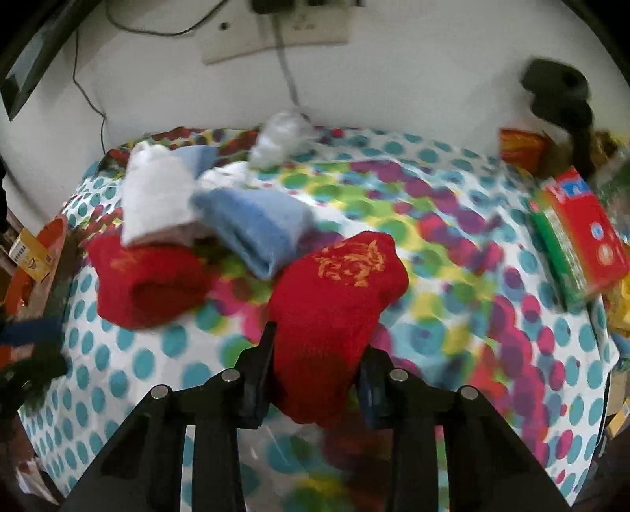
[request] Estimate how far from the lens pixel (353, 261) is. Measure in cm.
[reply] about 10.1 centimeters
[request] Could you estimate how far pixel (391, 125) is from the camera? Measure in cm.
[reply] about 23.5 centimeters
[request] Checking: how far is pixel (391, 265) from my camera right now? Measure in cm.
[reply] about 10.0 centimeters
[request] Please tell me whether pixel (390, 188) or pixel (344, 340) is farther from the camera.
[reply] pixel (390, 188)
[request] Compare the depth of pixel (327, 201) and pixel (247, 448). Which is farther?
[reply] pixel (327, 201)
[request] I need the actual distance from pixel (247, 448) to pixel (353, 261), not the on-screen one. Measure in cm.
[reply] about 11.4 centimeters
